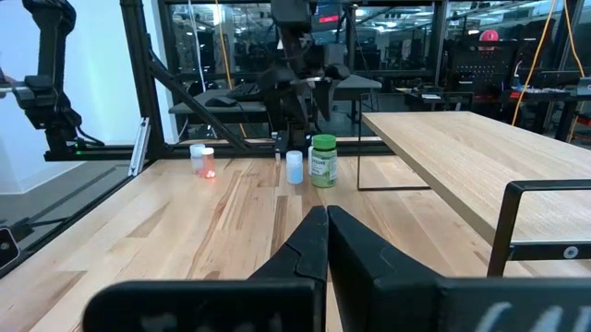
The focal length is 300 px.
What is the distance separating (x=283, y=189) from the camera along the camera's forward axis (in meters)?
0.572

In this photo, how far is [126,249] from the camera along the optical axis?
39.8cm

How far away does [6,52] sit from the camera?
6.795ft

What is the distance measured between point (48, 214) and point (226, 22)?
11.505ft

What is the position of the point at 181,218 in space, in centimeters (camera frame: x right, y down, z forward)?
(-19.1, 8.2, 47.5)

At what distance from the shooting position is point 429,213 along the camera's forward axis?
18.83 inches

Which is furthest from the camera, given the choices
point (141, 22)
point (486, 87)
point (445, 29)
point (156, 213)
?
point (445, 29)

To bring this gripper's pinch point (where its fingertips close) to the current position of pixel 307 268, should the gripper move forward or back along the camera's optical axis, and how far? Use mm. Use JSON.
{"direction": "back", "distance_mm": 48}

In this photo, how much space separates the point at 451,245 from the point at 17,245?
554mm

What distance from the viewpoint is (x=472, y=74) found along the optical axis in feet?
6.960

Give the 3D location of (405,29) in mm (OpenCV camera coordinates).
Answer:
(1211, -1583, 3428)

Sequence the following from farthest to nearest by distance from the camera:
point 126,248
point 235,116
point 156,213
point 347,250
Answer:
point 235,116 > point 156,213 > point 126,248 > point 347,250

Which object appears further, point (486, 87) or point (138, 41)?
point (486, 87)

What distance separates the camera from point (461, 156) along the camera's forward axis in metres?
0.297

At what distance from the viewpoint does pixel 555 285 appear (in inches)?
1.36

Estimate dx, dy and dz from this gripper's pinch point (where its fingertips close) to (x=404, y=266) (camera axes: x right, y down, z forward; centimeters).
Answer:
(1.1, 0.2, -4.7)

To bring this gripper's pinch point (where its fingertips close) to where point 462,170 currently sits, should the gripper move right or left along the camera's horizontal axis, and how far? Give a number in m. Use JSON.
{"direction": "right", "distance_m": 0.131}

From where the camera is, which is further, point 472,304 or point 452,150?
point 452,150

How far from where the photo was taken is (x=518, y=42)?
2.020m

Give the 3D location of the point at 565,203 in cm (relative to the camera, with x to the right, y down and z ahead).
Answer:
(17.9, 2.5, 20.0)

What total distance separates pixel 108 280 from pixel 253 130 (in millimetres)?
812

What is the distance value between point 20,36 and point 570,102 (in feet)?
14.716

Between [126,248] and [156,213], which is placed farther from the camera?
[156,213]

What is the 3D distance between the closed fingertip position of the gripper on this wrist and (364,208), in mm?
403

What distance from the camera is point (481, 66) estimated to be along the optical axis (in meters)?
2.092

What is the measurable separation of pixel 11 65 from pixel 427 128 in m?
2.889

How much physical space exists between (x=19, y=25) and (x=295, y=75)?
2.759m
